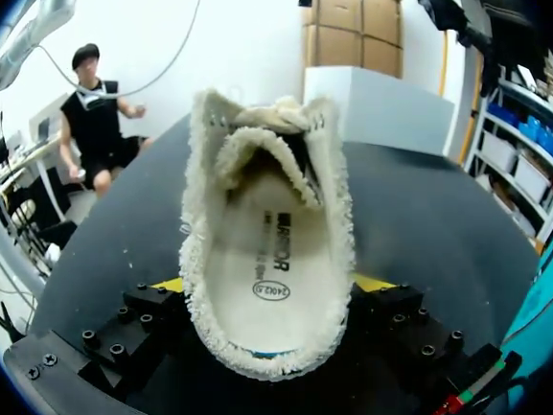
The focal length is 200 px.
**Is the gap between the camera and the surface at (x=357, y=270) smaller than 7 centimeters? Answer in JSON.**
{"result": false}

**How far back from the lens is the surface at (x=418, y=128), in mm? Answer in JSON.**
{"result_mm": 329}

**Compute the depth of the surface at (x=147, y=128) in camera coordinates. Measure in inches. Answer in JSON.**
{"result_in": 53.9}

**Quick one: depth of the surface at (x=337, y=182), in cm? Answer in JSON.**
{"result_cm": 9.2}

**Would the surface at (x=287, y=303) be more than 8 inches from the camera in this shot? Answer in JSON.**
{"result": false}

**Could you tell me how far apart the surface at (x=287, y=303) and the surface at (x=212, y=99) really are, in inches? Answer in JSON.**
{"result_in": 4.5}

